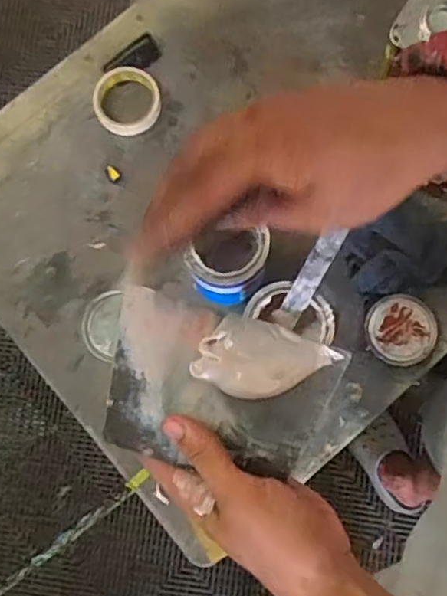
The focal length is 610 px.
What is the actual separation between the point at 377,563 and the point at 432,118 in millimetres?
1228

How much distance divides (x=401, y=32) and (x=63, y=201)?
19.34 inches

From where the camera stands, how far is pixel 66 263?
852mm

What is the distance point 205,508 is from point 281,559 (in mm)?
53

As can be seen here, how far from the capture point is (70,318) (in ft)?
2.77

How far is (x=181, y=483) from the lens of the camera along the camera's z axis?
1.168 feet

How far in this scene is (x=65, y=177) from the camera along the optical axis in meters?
0.89

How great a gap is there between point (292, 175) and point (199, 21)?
2.273ft

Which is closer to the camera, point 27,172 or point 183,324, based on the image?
point 183,324

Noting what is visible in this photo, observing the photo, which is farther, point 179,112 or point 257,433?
point 179,112

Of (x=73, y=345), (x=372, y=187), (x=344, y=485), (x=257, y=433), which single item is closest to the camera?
(x=372, y=187)

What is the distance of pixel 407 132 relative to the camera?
320 millimetres

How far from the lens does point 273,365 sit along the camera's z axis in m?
0.37

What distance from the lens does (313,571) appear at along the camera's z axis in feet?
1.08

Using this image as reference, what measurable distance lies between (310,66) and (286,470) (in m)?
0.70

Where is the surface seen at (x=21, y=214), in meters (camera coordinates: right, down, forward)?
(-0.285, -0.117, 0.878)

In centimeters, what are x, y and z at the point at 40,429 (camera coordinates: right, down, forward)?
(-43.0, 31.0, 142.5)

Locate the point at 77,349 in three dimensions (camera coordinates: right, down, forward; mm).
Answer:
(-199, 72, 837)

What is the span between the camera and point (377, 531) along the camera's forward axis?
1.34 meters

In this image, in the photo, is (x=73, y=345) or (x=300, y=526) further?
(x=73, y=345)

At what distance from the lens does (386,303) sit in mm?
821

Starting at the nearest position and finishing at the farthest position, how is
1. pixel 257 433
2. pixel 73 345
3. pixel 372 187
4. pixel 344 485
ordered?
1. pixel 372 187
2. pixel 257 433
3. pixel 73 345
4. pixel 344 485

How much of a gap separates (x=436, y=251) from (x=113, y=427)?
0.57 m
